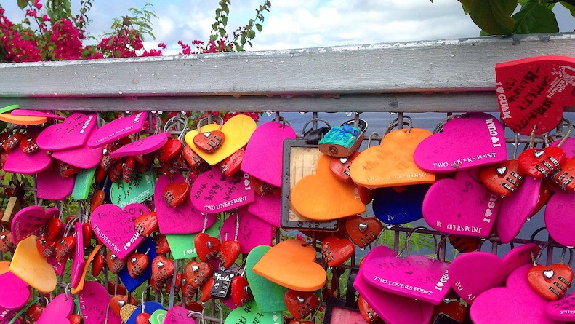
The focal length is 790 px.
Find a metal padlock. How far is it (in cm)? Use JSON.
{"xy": [344, 138], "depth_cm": 79.5}
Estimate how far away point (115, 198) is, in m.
0.996
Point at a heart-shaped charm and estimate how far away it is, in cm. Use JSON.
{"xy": [462, 145], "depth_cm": 73.6}
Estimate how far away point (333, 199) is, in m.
0.801
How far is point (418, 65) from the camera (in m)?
0.756
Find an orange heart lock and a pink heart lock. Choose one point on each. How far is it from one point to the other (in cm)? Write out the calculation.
Orange heart lock: at (392, 162), depth ~ 76.3 cm
Pink heart lock: at (515, 311), depth ~ 71.7 cm
Offset across the image ~ 17.1 cm
Depth offset = 76.3 - 71.7 = 4.6 cm
Straight-line distance = sqrt(offset across the image**2 + depth offset**2) = sqrt(17.1**2 + 4.6**2) = 17.7 cm
